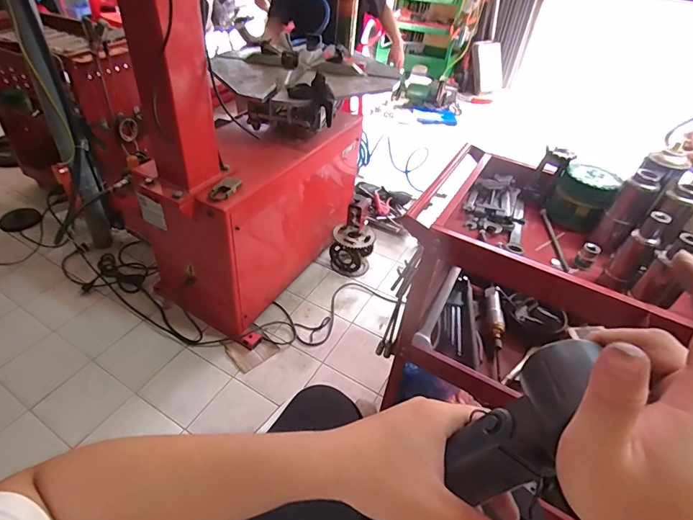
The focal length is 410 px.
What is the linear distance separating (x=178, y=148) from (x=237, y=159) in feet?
0.81

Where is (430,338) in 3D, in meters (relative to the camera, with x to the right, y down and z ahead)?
(0.189, 0.179, 0.956)

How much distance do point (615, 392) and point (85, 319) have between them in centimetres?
158.9

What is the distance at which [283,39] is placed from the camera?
1596 millimetres

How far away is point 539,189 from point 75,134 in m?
1.53

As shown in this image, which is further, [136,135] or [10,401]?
[136,135]

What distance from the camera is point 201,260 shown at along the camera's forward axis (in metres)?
1.22

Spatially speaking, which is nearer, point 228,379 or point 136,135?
point 228,379

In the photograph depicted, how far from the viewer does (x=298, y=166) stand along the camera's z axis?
1.29 m

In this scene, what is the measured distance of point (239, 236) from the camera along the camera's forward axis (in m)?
1.43

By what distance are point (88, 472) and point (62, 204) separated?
4.855ft

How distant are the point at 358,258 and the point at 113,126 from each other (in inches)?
44.81

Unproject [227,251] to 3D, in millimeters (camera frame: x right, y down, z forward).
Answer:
(-340, -23, 1136)

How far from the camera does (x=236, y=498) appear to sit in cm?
29.2

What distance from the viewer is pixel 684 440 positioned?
0.667ft

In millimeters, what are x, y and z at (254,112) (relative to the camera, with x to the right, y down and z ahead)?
(-312, -493, 1345)

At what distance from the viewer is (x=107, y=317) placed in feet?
4.54

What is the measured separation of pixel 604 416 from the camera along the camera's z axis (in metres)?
0.21

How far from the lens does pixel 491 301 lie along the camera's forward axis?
1080mm

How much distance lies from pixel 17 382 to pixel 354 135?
54.80 inches

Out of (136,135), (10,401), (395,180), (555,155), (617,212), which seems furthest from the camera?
(395,180)

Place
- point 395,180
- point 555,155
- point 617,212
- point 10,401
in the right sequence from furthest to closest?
1. point 395,180
2. point 10,401
3. point 555,155
4. point 617,212
